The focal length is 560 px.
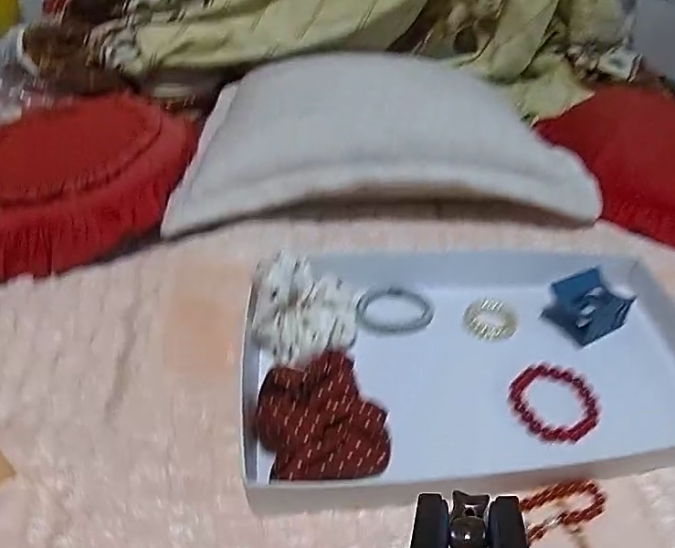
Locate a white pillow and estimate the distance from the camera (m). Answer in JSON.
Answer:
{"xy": [378, 148], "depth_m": 0.520}

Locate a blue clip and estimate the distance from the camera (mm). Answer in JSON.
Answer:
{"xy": [585, 308], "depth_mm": 408}

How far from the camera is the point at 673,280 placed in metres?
0.486

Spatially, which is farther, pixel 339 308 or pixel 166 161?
pixel 166 161

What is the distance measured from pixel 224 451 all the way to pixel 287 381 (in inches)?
2.35

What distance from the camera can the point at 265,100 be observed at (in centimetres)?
58.1

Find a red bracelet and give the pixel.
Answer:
[554,404]

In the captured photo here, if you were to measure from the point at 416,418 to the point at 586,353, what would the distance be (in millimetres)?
153

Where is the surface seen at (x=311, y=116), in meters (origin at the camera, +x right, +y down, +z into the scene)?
(-0.030, -0.155, 0.544)

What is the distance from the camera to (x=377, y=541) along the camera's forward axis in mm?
281

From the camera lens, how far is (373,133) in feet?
1.725

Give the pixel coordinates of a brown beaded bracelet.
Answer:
(562, 501)

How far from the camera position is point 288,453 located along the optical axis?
30.3 cm

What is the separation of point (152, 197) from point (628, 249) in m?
0.471

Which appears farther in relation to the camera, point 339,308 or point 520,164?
point 520,164

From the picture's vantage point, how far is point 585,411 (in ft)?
1.133

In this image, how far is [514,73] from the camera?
105.6 centimetres

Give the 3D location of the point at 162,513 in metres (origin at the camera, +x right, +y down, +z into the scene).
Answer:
(-0.108, 0.132, 0.296)

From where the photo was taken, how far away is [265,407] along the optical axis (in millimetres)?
322

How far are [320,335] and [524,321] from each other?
0.541 feet
